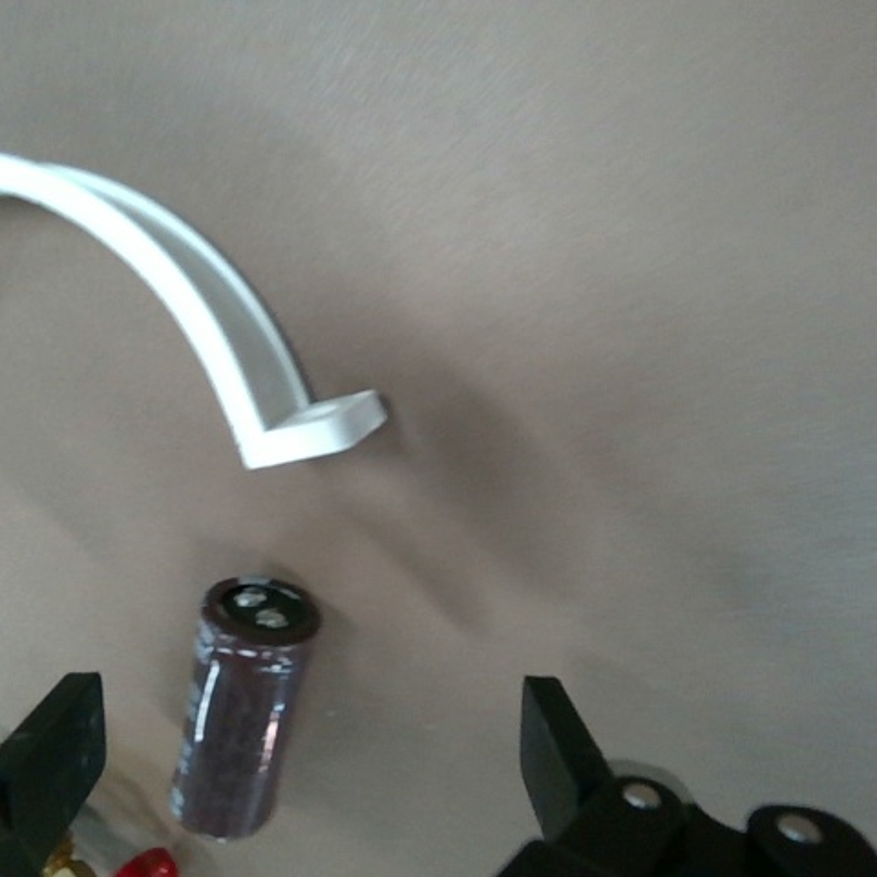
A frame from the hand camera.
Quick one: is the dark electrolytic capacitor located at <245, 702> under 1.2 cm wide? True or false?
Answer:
False
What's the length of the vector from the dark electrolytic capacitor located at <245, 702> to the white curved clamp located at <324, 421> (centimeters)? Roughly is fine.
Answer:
7 cm
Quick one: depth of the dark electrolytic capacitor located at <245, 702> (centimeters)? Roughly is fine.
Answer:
17 cm
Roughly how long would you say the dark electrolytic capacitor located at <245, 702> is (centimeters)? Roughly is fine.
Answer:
7 cm
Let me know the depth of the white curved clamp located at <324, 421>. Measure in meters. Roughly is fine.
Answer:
0.15 m
